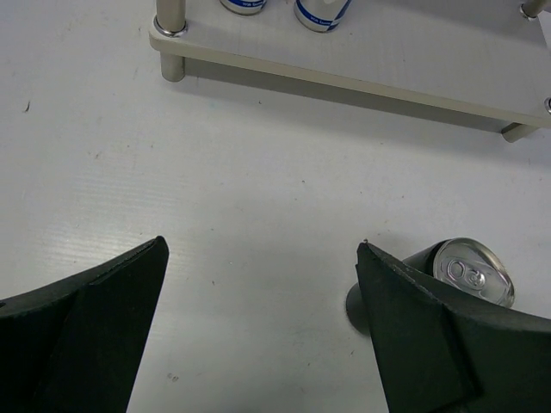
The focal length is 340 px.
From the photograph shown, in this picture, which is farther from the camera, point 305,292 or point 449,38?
point 449,38

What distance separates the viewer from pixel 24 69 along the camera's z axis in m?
0.327

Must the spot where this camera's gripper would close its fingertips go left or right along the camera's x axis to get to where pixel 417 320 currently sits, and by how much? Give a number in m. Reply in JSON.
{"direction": "right", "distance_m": 0.044}

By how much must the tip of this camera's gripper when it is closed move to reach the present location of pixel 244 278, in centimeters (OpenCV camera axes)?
(-2.3, 4.8, 16.9)

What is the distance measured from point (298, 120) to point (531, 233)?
33.4cm

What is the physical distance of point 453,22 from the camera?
41.8 centimetres

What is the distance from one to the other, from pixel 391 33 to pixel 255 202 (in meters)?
0.250

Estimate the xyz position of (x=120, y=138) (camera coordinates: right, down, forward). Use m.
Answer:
(-0.152, -0.070, 0.330)

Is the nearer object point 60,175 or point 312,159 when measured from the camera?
point 60,175

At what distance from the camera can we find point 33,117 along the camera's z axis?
315mm

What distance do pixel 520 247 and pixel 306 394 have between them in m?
0.325

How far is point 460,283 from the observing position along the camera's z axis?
205mm

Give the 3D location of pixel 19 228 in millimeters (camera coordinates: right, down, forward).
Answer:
(-217, 17, 283)

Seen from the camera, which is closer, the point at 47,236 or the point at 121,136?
the point at 47,236

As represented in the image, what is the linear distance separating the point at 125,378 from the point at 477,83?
17.90 inches

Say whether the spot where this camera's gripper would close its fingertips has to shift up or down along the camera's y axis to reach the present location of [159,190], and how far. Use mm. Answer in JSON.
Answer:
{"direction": "up", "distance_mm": 35}

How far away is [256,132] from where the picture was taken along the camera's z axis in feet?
1.216

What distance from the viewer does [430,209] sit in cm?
40.0

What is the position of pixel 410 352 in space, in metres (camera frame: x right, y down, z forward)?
(0.038, 0.040, 0.092)

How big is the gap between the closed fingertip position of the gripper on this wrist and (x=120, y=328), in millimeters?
64

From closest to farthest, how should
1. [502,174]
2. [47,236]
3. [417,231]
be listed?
1. [47,236]
2. [417,231]
3. [502,174]

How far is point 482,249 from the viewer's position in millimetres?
217

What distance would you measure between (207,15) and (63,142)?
183 millimetres

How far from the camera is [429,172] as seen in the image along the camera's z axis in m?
0.416

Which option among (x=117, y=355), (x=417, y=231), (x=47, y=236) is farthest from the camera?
(x=417, y=231)

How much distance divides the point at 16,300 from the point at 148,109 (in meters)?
0.302

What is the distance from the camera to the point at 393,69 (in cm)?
36.6
